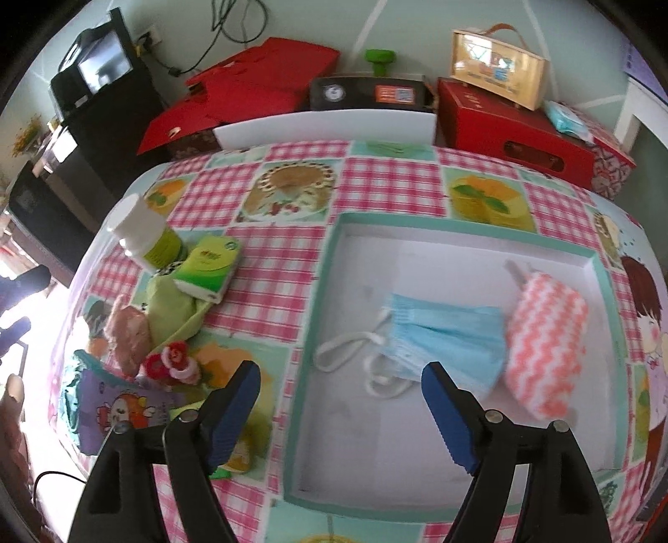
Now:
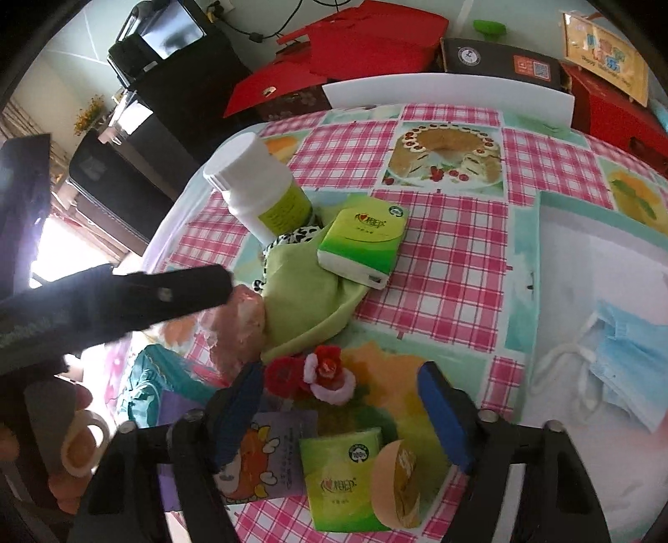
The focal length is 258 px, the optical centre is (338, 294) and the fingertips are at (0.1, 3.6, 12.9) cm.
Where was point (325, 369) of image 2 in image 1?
[172, 355]
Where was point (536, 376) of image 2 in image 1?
[316, 357]
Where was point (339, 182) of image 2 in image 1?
[207, 222]
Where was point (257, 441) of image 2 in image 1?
[139, 406]
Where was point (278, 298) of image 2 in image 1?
[154, 314]
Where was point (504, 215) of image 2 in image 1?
[321, 236]
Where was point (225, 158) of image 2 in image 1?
[119, 214]
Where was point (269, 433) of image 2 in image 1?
[147, 402]
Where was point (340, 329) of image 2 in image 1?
[194, 333]
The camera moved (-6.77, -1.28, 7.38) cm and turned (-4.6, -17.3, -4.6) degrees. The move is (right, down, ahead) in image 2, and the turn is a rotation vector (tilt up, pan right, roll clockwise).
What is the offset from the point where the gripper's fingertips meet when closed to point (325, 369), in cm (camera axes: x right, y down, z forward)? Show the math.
In image 1: (172, 355)
Lens distortion: too large to triangulate
Depth ≈ 12.4 cm
Right of the camera = (x - centre x) · depth / focal length = (325 - 338) · 12.4 / 258 = -0.6 cm
Down from the camera = (y - centre y) · depth / focal length = (369 - 294) · 12.4 / 258 = 3.6 cm
From the fingertips = (right, down, depth) - fingertips = (-0.6, 3.6, 12.4) - (0.1, 3.6, 12.9) = (-0.7, 0.0, -0.5) cm
If I closed now, would that point be between the fingertips? yes
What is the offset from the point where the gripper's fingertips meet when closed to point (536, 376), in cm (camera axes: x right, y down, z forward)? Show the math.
In image 1: (316, 357)
Lens distortion: too large to triangulate
Depth ≈ 11.0 cm
Right of the camera ≈ 11.4 cm
Down from the camera ≈ 4.7 cm
From the fingertips = (right, down, depth) - fingertips = (11.4, 4.7, 11.0) - (0.1, 3.6, 12.9) = (11.3, 1.1, -1.9) cm
If I closed now, would that point be between the fingertips? no
